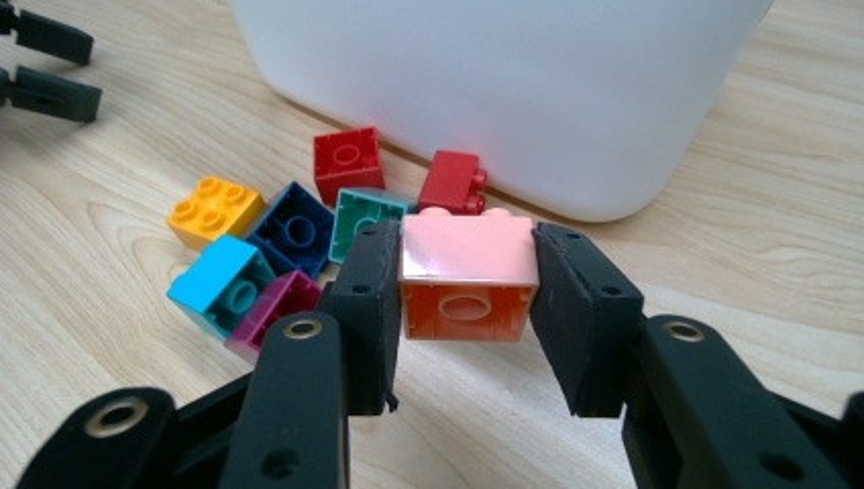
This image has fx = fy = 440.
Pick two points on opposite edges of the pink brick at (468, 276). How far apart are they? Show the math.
Physical size: about 3.2 cm
Opposite edges: (467, 338), (470, 216)
Size in pixels = sqrt((470 - 467)^2 + (338 - 216)^2) = 122 px
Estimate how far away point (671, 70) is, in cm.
13.1
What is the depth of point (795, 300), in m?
0.173
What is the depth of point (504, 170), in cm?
19.3
